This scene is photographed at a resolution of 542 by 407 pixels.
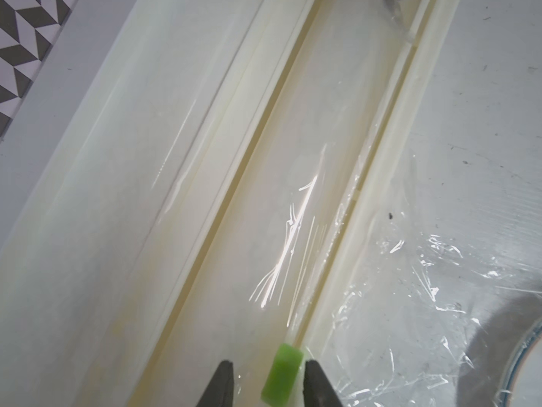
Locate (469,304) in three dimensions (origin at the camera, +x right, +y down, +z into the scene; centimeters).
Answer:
(12.3, 5.9, 17.3)

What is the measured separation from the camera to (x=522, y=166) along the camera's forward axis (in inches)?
7.53

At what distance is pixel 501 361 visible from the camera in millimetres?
164

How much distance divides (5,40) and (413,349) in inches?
19.59

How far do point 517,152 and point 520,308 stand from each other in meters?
0.096

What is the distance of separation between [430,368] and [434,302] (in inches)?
1.46

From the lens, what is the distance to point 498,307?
0.171m

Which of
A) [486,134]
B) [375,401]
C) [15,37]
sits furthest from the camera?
[15,37]

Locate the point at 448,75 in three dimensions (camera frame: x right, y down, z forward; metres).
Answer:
(0.132, -0.090, 0.210)

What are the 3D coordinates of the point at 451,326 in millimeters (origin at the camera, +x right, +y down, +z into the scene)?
(111, 72, 171)

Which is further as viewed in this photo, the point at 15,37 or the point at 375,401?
the point at 15,37

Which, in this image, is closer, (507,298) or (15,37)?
(507,298)

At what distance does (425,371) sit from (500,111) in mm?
175

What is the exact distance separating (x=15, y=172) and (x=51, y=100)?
91 mm

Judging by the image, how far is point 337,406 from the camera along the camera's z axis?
0.076 metres

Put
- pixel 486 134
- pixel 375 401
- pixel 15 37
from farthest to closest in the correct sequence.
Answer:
pixel 15 37 > pixel 486 134 > pixel 375 401

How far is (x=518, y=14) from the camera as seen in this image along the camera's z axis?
0.713 feet

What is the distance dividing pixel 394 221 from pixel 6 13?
17.97 inches

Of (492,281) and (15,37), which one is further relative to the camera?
(15,37)

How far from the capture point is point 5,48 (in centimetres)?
27.6

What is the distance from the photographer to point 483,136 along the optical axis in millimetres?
198

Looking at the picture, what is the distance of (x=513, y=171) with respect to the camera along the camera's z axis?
19.1 cm

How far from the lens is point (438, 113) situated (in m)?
0.204
